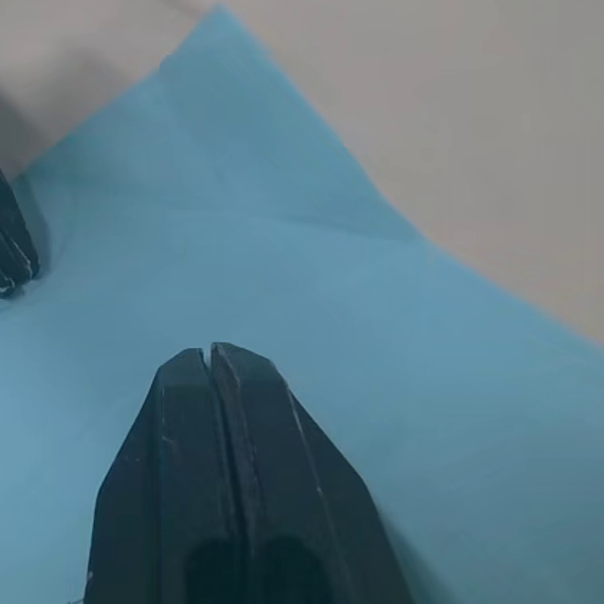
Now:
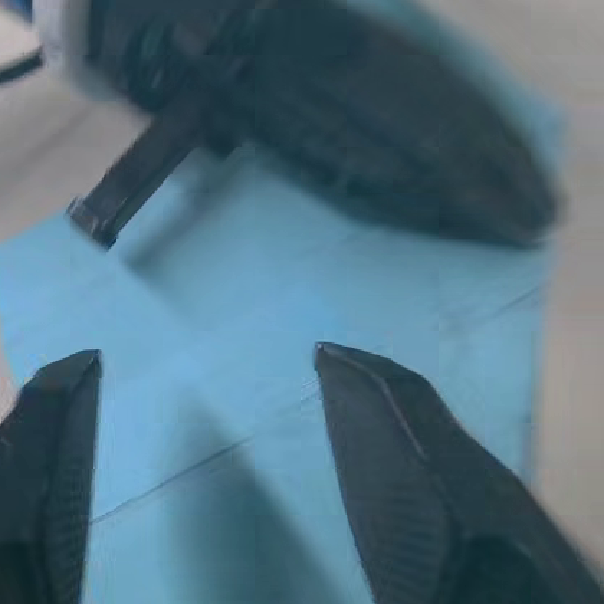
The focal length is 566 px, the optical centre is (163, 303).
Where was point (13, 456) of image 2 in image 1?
on the gripper
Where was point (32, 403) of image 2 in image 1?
on the gripper
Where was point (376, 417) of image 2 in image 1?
on the gripper
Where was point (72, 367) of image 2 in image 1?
on the gripper
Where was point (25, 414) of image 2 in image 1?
on the gripper
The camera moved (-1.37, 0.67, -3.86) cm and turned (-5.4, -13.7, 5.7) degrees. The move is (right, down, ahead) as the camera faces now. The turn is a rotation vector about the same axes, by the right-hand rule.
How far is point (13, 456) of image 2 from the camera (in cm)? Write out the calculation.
Same point in image 1: it moves with the camera, so can't triangulate
Estimated depth ≈ 6.6 cm
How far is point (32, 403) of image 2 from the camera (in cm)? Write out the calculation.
Same point in image 1: it moves with the camera, so can't triangulate
Estimated depth ≈ 7.4 cm
